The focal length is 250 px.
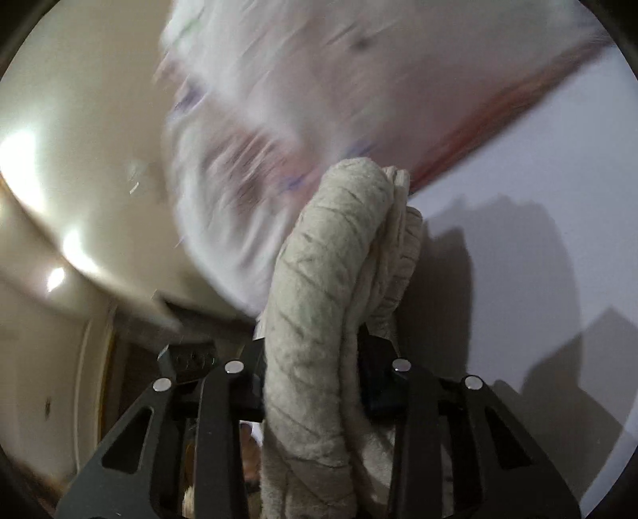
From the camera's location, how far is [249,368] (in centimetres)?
8.0

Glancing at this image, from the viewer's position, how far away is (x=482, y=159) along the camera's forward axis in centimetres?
13.3

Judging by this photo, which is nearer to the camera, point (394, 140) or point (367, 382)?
point (367, 382)

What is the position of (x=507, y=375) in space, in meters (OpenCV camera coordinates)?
(0.093, 0.055, 0.084)

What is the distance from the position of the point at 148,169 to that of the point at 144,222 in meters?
0.268

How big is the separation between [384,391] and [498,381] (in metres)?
0.073

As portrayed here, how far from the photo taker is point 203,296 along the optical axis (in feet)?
3.744

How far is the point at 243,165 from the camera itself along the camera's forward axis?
270 mm

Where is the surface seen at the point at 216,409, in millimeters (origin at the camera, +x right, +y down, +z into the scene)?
(-29, 42, 56)

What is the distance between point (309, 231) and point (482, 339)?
4.27 inches

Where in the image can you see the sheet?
(538, 220)

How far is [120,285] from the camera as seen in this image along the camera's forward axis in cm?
130.8

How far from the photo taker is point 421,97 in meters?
0.116

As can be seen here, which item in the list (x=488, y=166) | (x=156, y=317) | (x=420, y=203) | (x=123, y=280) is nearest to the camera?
(x=488, y=166)

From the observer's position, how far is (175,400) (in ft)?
0.198

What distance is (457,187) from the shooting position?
15.4 cm

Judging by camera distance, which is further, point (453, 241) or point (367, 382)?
point (453, 241)

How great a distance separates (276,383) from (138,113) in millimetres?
555
